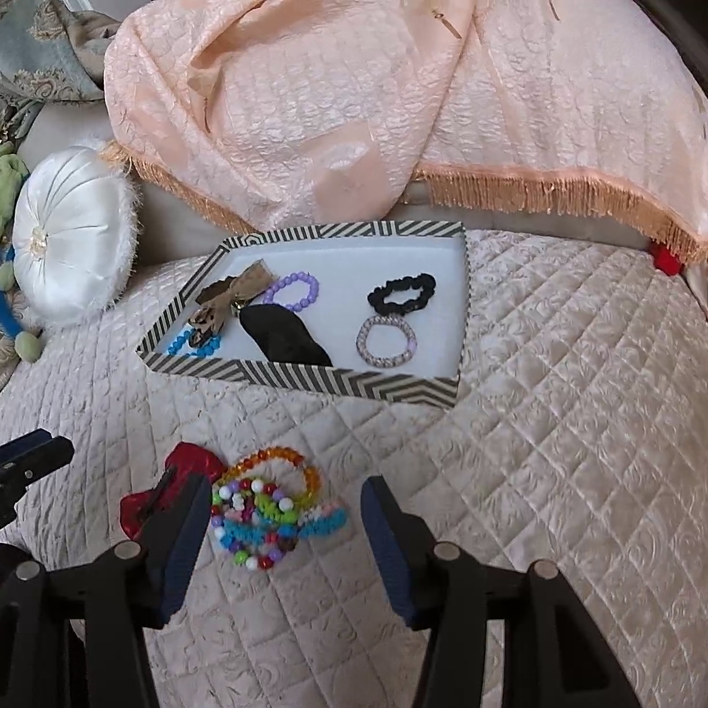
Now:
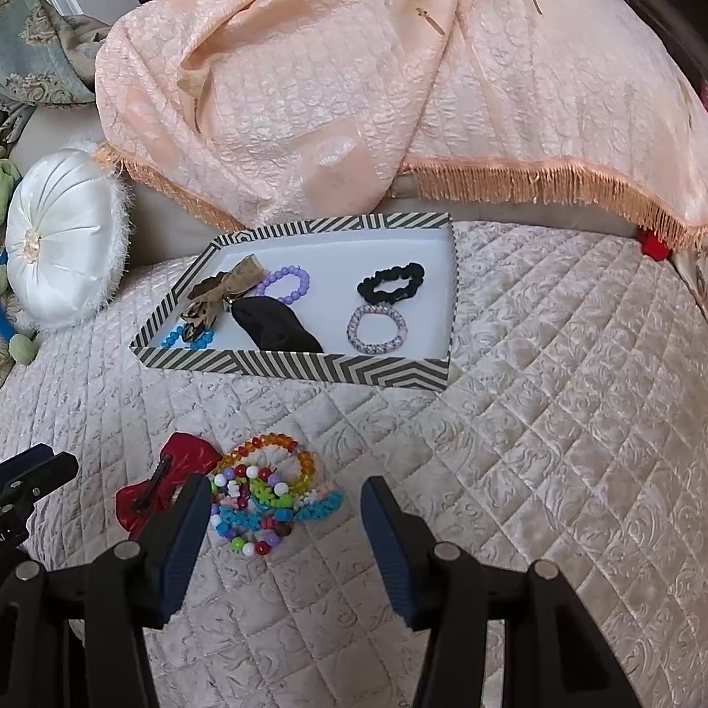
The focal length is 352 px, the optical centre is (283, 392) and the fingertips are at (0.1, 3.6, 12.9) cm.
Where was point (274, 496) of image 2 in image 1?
[279, 511]
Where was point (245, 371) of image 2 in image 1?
[251, 380]
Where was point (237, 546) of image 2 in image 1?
[240, 559]
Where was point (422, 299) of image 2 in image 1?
[433, 312]
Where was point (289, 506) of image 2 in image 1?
[294, 522]
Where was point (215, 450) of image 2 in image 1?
[220, 461]
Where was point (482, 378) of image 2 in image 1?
[491, 395]
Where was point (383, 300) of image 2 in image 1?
[393, 311]
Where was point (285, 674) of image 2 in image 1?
[284, 686]
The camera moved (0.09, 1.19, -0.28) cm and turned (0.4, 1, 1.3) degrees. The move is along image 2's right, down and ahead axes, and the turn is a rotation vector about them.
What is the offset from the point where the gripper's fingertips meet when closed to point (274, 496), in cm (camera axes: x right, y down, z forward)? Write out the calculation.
Same point in image 1: (279, 511)
Lens distortion: too large to triangulate
Estimated depth ≈ 22.7 cm
Right of the camera ≈ -0.6 cm
Down from the camera ≈ 6.9 cm
From the fingertips = (right, down, depth) − fingertips = (-0.6, 6.9, 22.7) − (0.1, 3.6, 12.9) = (-0.7, 3.3, 9.8) cm
Would closing now pinch that exact spot? no
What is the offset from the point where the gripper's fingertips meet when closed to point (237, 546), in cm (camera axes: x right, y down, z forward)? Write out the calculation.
Same point in image 1: (240, 559)
Lens distortion: too large to triangulate
Estimated depth ≈ 21.5 cm
Right of the camera ≈ -3.0 cm
Down from the camera ≈ 10.2 cm
From the fingertips = (right, down, depth) − fingertips = (-3.0, 10.2, 21.5) − (0.1, 3.6, 12.9) = (-3.1, 6.6, 8.6) cm
Would closing now pinch that exact spot? no
